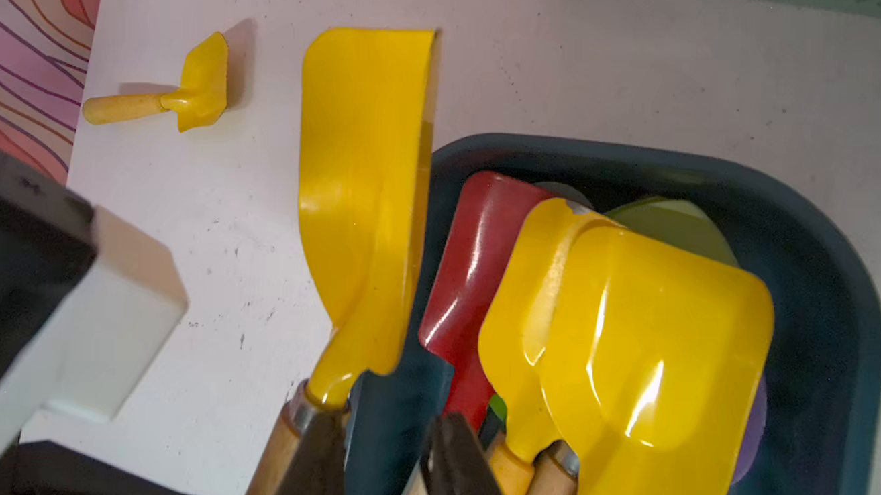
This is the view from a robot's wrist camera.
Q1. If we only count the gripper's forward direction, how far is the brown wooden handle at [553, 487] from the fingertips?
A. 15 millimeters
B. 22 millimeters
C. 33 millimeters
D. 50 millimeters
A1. D

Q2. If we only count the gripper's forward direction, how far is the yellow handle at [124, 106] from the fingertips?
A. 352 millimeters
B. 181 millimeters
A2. A

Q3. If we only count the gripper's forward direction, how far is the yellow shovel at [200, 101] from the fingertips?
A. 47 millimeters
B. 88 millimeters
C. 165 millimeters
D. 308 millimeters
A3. D

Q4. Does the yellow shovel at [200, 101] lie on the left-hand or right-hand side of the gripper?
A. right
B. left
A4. B

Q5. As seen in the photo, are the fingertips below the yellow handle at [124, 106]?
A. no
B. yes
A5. B

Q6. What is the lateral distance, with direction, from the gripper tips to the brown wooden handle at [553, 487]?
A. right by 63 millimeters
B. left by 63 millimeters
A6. A

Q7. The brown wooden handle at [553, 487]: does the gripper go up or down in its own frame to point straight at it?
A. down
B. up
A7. A

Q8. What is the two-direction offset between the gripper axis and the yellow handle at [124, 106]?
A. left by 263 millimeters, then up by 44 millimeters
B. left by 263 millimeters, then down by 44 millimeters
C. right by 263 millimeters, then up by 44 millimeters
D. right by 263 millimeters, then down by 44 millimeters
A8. B

